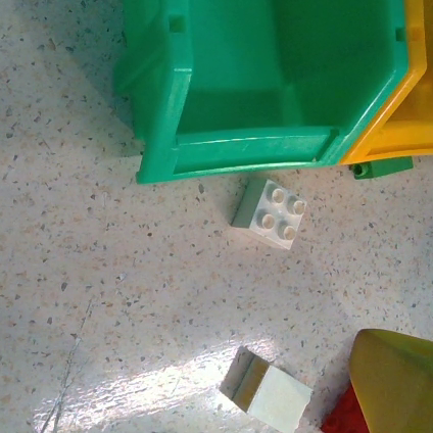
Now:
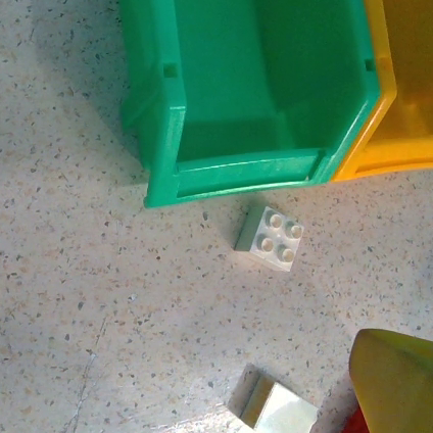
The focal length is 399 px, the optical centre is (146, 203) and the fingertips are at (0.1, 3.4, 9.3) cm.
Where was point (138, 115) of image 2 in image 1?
[135, 77]
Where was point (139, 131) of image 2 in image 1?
[133, 93]
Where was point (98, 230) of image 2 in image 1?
[83, 203]
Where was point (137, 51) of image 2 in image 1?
out of view
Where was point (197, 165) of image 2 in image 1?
[198, 139]
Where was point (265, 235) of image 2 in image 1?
[266, 211]
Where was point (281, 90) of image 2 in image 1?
[292, 61]
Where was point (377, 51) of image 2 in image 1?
[409, 19]
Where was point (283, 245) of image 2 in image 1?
[284, 222]
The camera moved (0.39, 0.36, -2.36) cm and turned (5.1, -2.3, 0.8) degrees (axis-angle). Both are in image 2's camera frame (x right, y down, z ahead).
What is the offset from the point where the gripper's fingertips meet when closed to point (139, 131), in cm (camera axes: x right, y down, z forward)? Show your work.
In image 1: (133, 93)
Lens distortion: small
Without the rotation = (133, 93) rotated by (-5.1, 2.3, -0.8) degrees = (148, 131)
Parallax in x = 148 - 139 = 9 px, too small to triangulate
Estimated depth ≈ 23.7 cm
Right of the camera = (x - centre x) × depth / focal length = (139 - 146) × 23.7 / 399 = -0.4 cm
Down from the camera = (y - centre y) × depth / focal length = (131 - 203) × 23.7 / 399 = -4.3 cm
From the fingertips = (right, down, depth) - fingertips = (-0.4, -4.3, 23.7) - (0.1, 3.4, 9.3) = (-0.5, -7.7, 14.4) cm
Would closing now pinch that exact spot? no
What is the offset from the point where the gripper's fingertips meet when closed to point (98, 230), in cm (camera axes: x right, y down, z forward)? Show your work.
In image 1: (83, 203)
Lens distortion: small
Without the rotation = (83, 203) rotated by (-5.1, 2.3, -0.8) degrees = (99, 239)
Parallax in y = 239 - 230 = 9 px, too small to triangulate
Estimated depth ≈ 23.5 cm
Right of the camera = (x - centre x) × depth / focal length = (98 - 146) × 23.5 / 399 = -2.8 cm
Down from the camera = (y - centre y) × depth / focal length = (230 - 203) × 23.5 / 399 = 1.6 cm
From the fingertips = (right, down, depth) - fingertips = (-2.8, 1.6, 23.5) - (0.1, 3.4, 9.3) = (-2.9, -1.8, 14.2) cm
Would closing now pinch that exact spot? no
